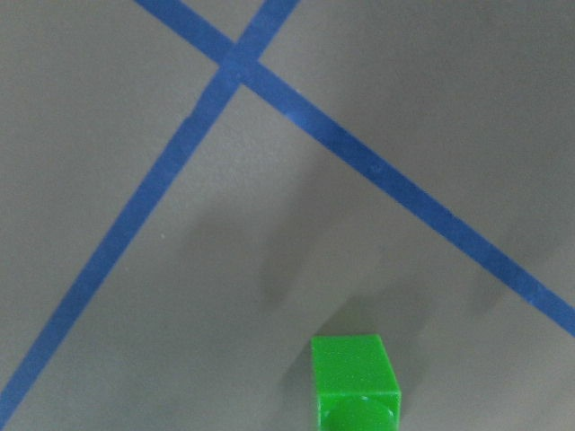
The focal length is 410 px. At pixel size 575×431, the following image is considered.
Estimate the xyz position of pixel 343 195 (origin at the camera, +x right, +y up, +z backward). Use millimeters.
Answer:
(23, 8, -170)

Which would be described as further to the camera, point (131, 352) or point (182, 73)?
point (131, 352)

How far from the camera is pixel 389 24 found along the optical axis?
153mm

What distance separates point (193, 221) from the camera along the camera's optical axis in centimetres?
17.3

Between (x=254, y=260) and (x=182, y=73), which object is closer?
(x=182, y=73)

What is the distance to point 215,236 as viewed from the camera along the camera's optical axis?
0.175 meters

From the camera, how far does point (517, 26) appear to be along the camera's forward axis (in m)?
0.153

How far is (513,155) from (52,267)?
19.8 cm

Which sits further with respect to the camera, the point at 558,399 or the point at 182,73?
the point at 558,399

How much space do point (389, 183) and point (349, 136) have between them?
0.026 m

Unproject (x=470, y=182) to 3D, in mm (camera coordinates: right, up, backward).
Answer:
(75, 13, -170)

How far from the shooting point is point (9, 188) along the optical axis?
168 mm

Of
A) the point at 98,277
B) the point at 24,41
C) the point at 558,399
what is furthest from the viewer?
the point at 558,399

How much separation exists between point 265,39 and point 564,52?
113 millimetres

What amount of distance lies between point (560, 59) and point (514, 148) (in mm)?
36

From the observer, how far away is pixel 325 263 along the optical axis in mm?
179

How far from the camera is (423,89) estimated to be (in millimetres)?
159

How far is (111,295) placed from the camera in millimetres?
183

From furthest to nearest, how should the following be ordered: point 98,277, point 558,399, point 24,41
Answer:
point 558,399, point 98,277, point 24,41

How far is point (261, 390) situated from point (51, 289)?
10.6 centimetres

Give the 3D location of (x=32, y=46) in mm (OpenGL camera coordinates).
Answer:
(-95, 63, -154)

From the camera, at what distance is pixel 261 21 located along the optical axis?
152 millimetres

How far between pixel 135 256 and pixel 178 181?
0.039 m
